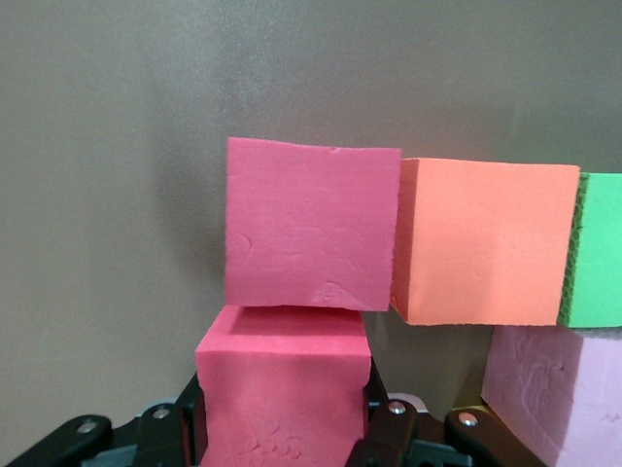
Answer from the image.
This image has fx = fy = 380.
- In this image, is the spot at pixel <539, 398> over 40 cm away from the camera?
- no
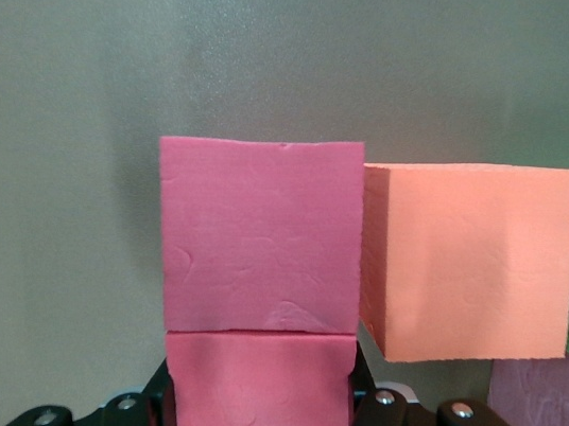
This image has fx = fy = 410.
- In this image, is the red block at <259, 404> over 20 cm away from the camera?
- no
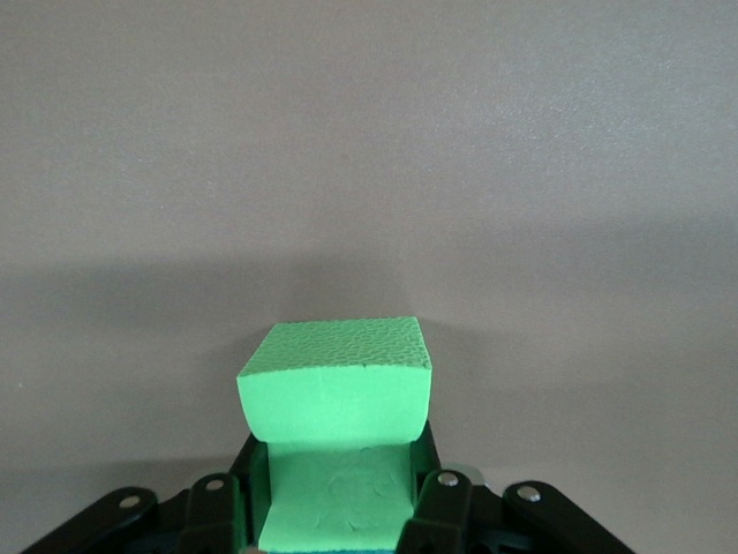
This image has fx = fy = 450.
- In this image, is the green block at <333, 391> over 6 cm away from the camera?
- yes
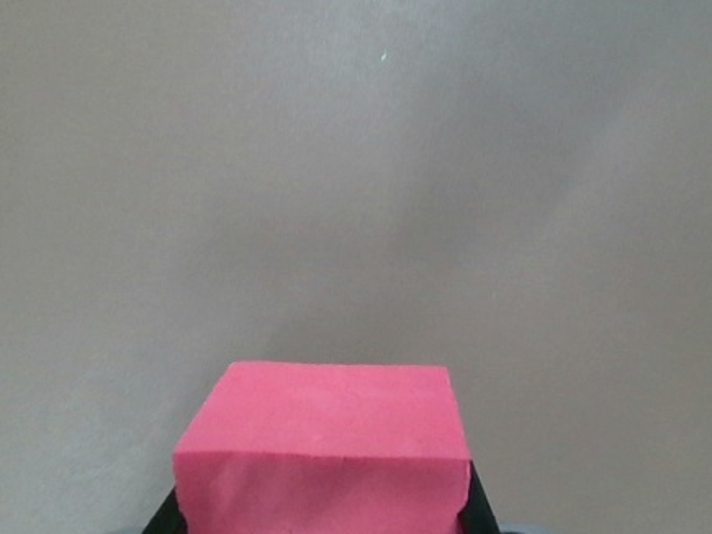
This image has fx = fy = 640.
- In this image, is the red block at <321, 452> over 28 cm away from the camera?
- no
